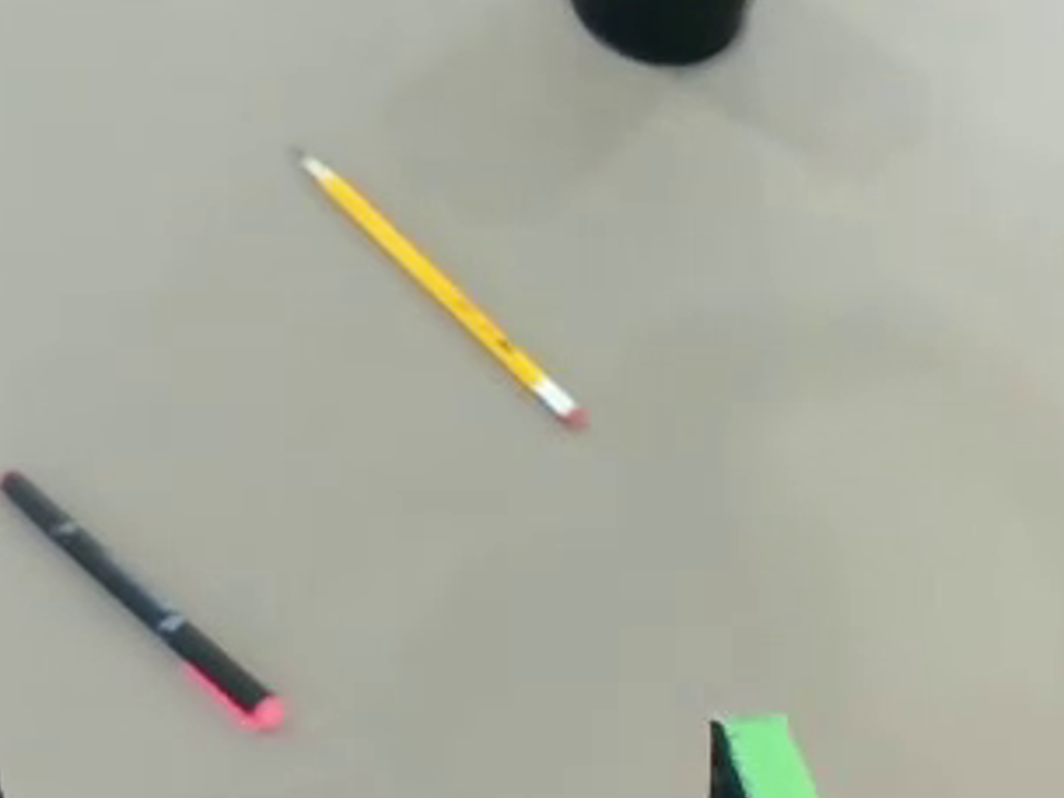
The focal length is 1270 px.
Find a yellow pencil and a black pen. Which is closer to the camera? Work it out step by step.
Yellow pencil: pixel (327, 176), depth ≈ 50.3 cm
Black pen: pixel (218, 673), depth ≈ 43.1 cm
Depths: 43.1 < 50.3
Closer: black pen
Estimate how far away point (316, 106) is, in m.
0.521
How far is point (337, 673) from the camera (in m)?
0.439
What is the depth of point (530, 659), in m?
0.439
